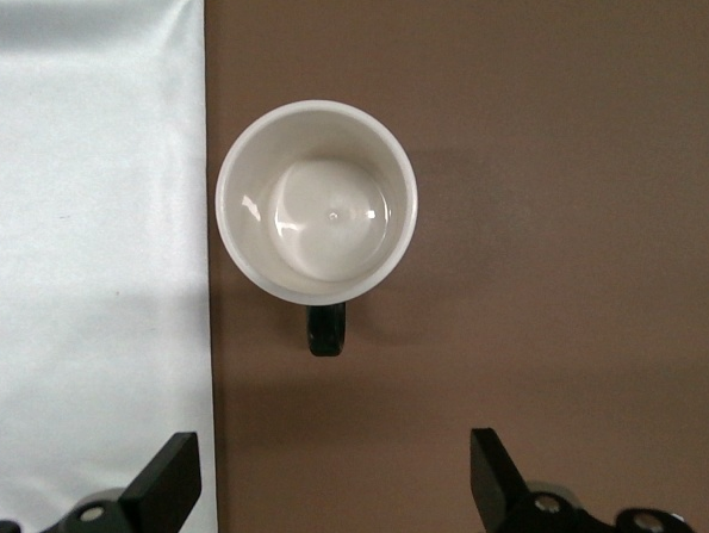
Q: How far off is the white mug seen at (316, 205) from whoever took this picture?
A: Roughly 30.2 cm from the viewpoint.
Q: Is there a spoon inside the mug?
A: No, there isn't.
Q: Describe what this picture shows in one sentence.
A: Seen from above, a mug with a white interior and a dark handle stands on a brown surface beside a white sheet of fabric, with two black gripper fingers at the bottom of the view.
Q: Could you estimate how far the cloth seen at (89, 255) is from the camera?
A: 30.8 cm from the camera.
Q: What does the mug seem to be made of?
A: It seems to be made of glazed ceramic.
Q: What's the depth of the surface at (661, 446) in this frame?
A: 29.6 cm, roughly.
